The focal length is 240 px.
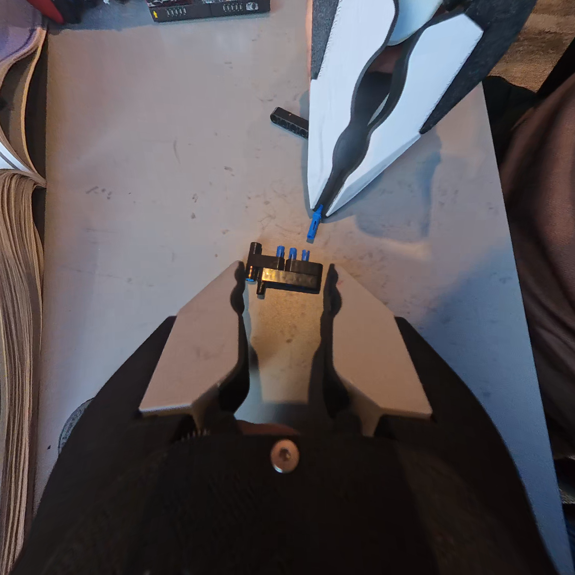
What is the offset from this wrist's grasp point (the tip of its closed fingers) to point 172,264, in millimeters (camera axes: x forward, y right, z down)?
(2, -73, 0)

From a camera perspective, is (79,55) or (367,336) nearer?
(367,336)

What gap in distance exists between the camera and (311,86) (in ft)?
0.391

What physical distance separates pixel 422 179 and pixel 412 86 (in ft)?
0.223

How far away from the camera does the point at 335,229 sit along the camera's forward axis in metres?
0.161

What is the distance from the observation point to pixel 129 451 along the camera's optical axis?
0.177 feet

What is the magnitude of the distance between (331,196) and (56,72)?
238 millimetres

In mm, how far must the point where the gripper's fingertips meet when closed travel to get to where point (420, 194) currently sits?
106

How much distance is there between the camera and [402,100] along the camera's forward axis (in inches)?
4.65

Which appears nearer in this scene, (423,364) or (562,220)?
(423,364)

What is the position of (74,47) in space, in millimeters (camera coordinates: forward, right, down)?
(192, -170, -191)

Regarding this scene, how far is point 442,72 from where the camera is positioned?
0.112 m

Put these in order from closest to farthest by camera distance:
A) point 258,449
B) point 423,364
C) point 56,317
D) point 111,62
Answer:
1. point 258,449
2. point 423,364
3. point 56,317
4. point 111,62

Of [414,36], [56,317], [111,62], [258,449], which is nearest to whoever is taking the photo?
[258,449]

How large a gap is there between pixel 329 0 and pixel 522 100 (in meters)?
0.321

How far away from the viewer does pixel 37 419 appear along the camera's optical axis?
0.438 feet

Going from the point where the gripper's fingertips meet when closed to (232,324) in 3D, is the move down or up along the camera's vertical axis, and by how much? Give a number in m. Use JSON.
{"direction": "down", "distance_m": 0.029}

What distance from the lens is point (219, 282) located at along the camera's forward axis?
0.111 metres

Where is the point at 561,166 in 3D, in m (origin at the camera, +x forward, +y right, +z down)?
(0.166, 0.189, -0.083)

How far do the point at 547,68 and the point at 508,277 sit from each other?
1663 mm

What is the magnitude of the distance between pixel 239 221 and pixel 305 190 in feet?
0.165

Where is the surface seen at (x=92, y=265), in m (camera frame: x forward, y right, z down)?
(0.154, -0.124, -0.014)

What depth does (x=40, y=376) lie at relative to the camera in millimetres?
139

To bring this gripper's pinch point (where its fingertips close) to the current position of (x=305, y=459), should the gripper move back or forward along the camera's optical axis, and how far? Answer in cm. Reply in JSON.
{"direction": "back", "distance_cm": 10.3}

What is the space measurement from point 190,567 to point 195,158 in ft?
0.646

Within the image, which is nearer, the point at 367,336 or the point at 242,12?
the point at 367,336

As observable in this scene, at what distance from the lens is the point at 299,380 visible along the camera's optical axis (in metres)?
0.140
